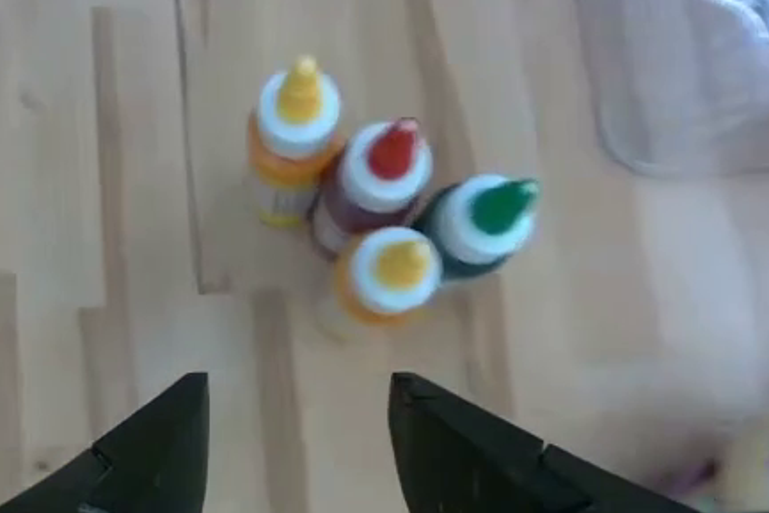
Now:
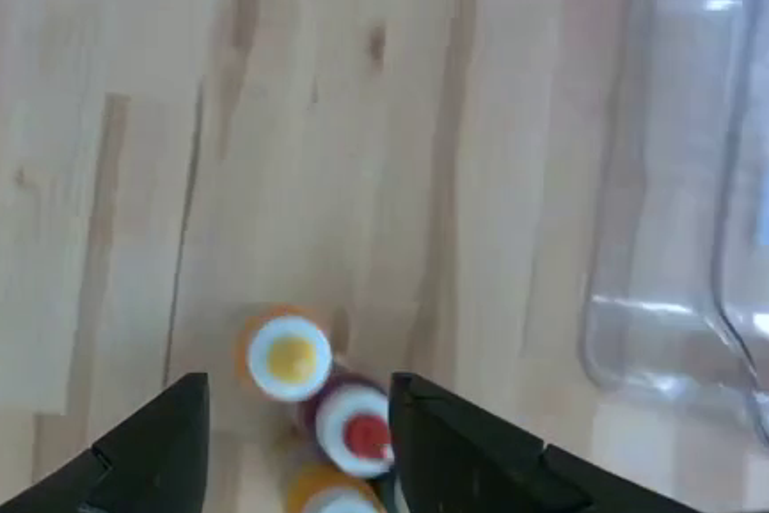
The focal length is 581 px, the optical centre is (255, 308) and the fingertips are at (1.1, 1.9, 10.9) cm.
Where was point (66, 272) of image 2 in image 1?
[83, 171]
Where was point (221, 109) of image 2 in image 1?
out of view
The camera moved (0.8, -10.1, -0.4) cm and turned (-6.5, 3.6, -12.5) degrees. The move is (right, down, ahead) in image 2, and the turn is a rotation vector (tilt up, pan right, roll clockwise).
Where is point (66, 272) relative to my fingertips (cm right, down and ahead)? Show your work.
In image 1: (83, 171)
Lens distortion: small
Corrected for the turn = (83, 171) rotated by (6.5, -3.6, 12.5) degrees = (79, 55)
Parallax in y = 55 - 272 = -217 px
Pixels from centre = 55 - 308 = -253 px
Depth = (focal length * move down - pixels from centre * move ahead) / parallax = (581 * (-10.1) - (-253) * (-0.4)) / (-217) = (-5868.1 - 101.2) / (-217) = -5969.3 / (-217) = 27.5 cm
Right of the camera = (x - centre x) * depth / focal length = (66 - 255) * 27.5 / 581 = -8.9 cm
Down from the camera = (y - centre y) * depth / focal length = (272 - 308) * 27.5 / 581 = -1.7 cm
Offset = (right, down, depth) - fingertips = (-8.9, -1.7, 27.5) - (1.1, 1.9, 10.9) = (-10.0, -3.6, 16.6) cm
Between the fingers? no
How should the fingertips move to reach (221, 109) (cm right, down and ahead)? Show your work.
In image 1: out of view, so can't triangulate
Depth: about 28.0 cm
Right of the camera = (x - centre x) * depth / focal length = (221 - 255) * 28.0 / 581 = -1.6 cm
Down from the camera = (y - centre y) * depth / focal length = (109 - 308) * 28.0 / 581 = -9.6 cm
Offset = (right, down, depth) - fingertips = (-1.6, -9.6, 28.0) - (1.1, 1.9, 10.9) = (-2.7, -11.5, 17.1) cm
Between the fingers? no
